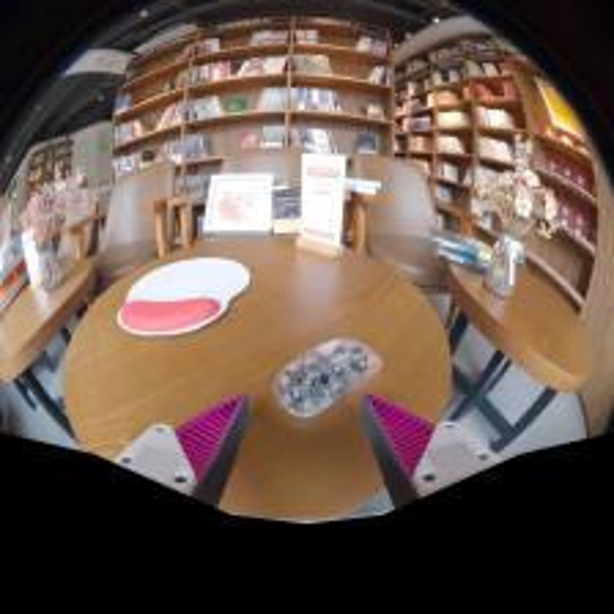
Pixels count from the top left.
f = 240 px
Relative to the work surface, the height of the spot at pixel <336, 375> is 16 mm.
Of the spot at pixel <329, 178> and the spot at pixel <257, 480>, the spot at pixel <257, 480> is lower.
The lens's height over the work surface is 192 mm.
